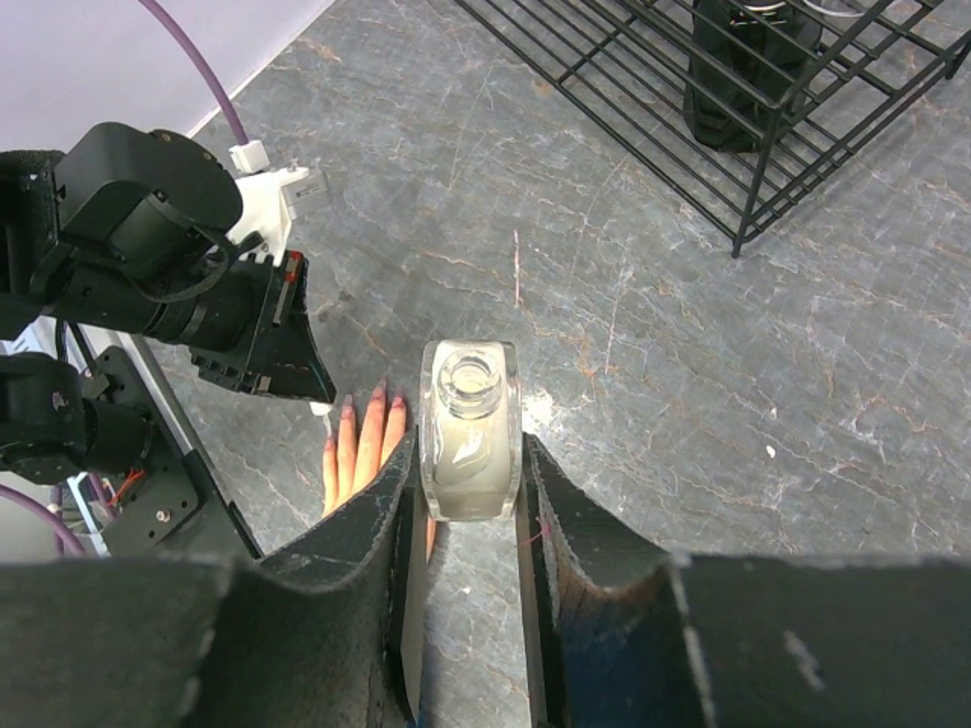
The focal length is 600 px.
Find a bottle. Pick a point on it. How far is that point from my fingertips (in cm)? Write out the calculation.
Where the fingertips would meet: at (475, 448), depth ≈ 14.9 cm
Bottle: at (471, 425), depth ≈ 12.3 cm
Ahead = object depth - fingertip depth = 12.3 - 14.9 = -2.6 cm
Right of the fingertips ≈ -0.1 cm
Down from the fingertips ≈ -0.8 cm
Straight-line distance = √(ahead² + right² + down²) = √((-2.6)² + (-0.1)² + (-0.8)²) = 2.7 cm
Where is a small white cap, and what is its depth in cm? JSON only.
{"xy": [251, 160], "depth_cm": 40.5}
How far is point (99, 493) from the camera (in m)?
0.55
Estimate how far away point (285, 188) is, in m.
0.38
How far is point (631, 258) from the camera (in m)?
0.46
